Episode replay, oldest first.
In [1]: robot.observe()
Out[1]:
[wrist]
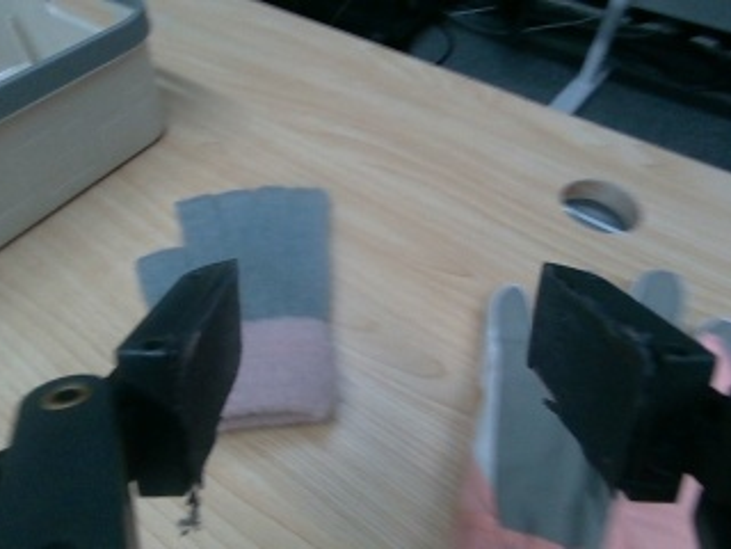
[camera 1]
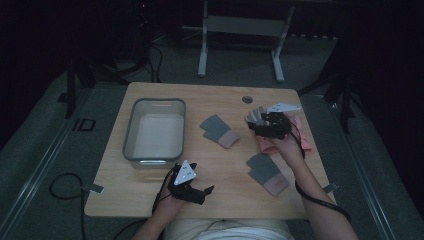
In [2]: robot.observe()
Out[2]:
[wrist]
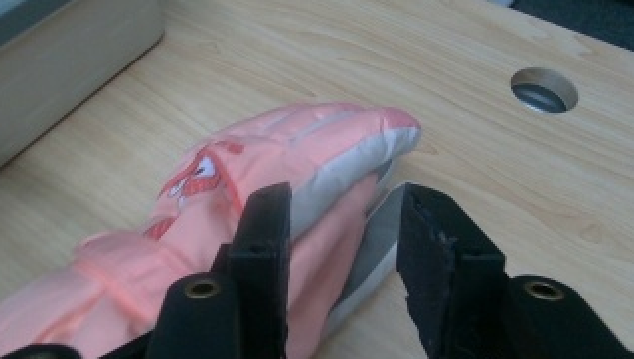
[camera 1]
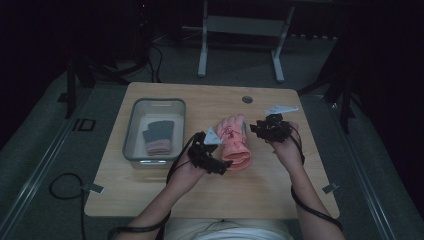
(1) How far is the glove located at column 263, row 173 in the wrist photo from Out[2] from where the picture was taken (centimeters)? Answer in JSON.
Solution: {"result_cm": 17.5}
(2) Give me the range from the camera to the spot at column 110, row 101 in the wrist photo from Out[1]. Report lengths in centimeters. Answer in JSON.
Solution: {"result_cm": 29.5}
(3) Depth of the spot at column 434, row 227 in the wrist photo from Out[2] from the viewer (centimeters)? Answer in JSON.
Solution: {"result_cm": 8.6}
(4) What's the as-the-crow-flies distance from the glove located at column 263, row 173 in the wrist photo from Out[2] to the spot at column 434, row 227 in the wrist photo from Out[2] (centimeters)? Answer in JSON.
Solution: {"result_cm": 10.0}
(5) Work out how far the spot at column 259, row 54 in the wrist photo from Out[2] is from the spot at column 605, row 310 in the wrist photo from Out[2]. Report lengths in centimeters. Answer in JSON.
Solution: {"result_cm": 29.2}
